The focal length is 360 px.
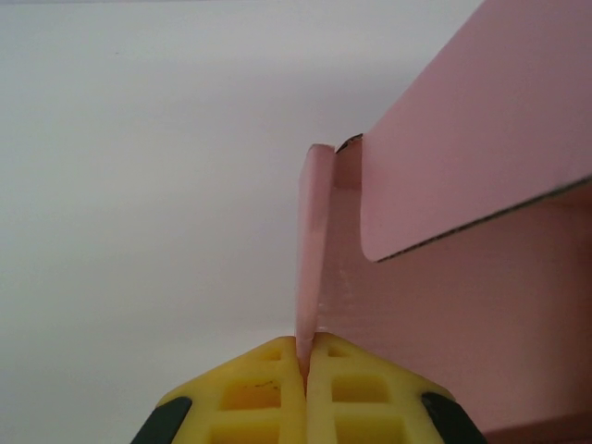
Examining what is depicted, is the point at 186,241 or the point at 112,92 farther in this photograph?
the point at 112,92

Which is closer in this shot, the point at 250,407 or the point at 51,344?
the point at 250,407

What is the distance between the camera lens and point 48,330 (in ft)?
0.791

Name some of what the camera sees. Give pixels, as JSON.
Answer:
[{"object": "paper box", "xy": [314, 251]}]

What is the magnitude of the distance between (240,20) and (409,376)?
429 mm

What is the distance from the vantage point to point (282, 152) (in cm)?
31.9

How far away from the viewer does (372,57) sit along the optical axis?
0.383m

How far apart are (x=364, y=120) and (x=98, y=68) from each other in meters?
0.269

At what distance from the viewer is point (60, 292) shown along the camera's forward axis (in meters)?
0.253

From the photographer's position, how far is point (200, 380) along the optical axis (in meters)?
0.070

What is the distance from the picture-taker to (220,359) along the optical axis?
0.778 ft

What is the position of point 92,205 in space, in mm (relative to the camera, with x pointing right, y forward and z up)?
(-160, 287, 13)

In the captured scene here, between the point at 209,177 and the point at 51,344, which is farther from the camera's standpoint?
the point at 209,177

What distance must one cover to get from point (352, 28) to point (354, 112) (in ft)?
0.421

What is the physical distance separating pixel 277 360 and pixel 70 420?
0.693 ft

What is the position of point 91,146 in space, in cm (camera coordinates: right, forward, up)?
(-17.6, 31.4, 6.6)

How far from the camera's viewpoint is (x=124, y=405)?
0.222 m

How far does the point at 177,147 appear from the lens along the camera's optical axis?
1.041 ft
